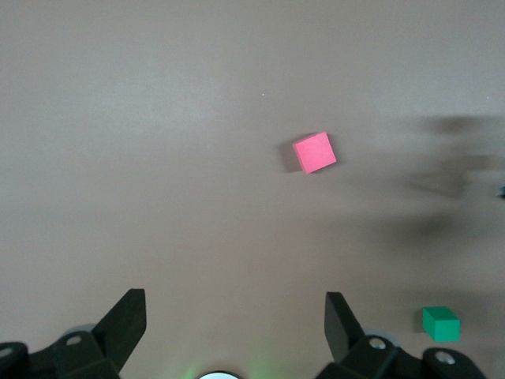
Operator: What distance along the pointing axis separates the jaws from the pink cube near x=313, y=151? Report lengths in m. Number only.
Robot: 0.408
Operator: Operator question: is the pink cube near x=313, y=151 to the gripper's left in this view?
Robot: No
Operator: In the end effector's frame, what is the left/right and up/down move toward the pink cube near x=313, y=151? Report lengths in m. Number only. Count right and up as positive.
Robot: (0.117, 0.102)
